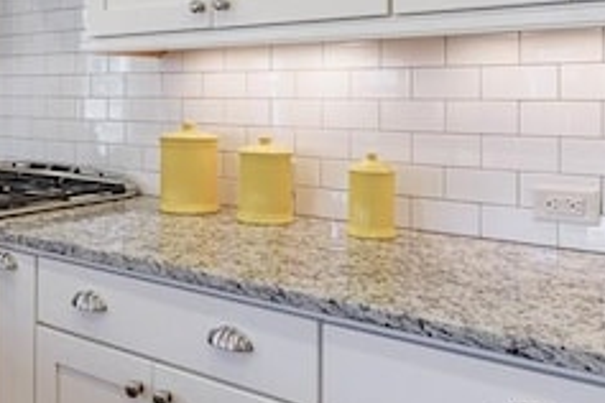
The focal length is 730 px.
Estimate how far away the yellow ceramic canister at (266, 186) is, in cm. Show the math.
Edge pixels: (266, 136), (266, 226)
Real span ~ 22.5 cm
Span in the image = 226 - 136 = 90 px
Depth = focal length * real span / span in the image = 730 * 22.5 / 90 = 182.5 cm
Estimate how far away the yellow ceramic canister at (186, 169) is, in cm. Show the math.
Edge pixels: (188, 122), (188, 215)
Real span ~ 25.0 cm
Span in the image = 215 - 122 = 93 px
Depth = focal length * real span / span in the image = 730 * 25.0 / 93 = 196.2 cm
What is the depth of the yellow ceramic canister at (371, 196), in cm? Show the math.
Edge pixels: (372, 153), (371, 239)
Real span ~ 19.7 cm
Span in the image = sqrt((372 - 371)**2 + (239 - 153)**2) = 86 px
Depth = focal length * real span / span in the image = 730 * 19.7 / 86 = 167.2 cm
